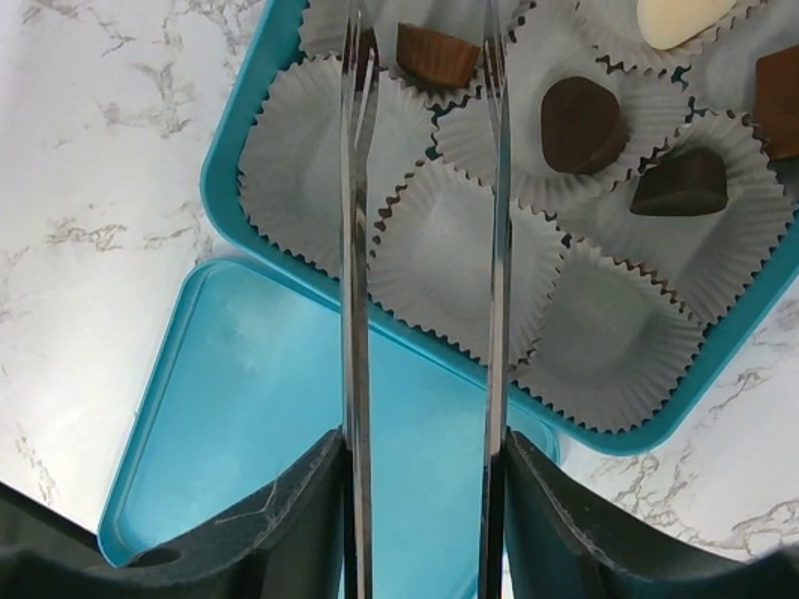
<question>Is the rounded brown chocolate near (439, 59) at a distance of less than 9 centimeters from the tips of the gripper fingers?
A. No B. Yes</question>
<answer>A. No</answer>
